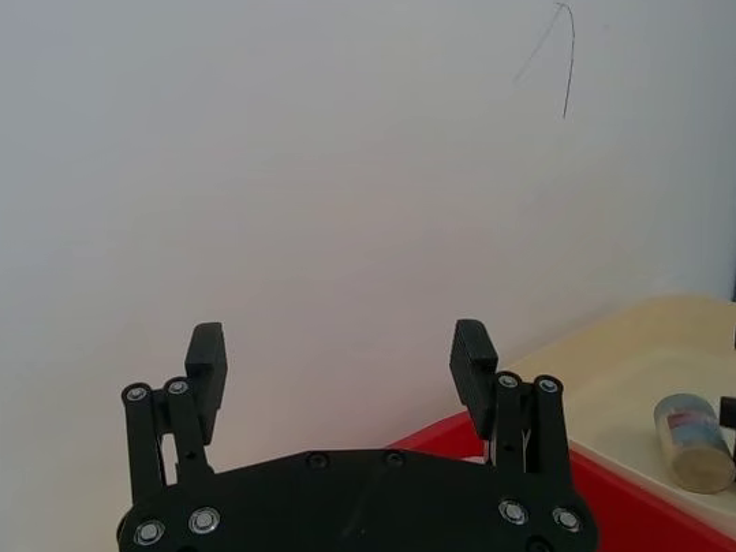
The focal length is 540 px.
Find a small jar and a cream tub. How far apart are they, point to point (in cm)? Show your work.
Small jar: at (695, 442), depth ≈ 44.3 cm
Cream tub: at (620, 368), depth ≈ 65.0 cm
Offset in the image plane ≈ 5.4 cm
Depth offset = 65.0 - 44.3 = 20.7 cm
Distance = sqrt(offset in the image plane^2 + depth offset^2) = sqrt(5.4^2 + 20.7^2) = 21.4 cm
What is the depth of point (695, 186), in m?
0.722
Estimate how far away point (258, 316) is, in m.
0.408
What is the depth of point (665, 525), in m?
0.364
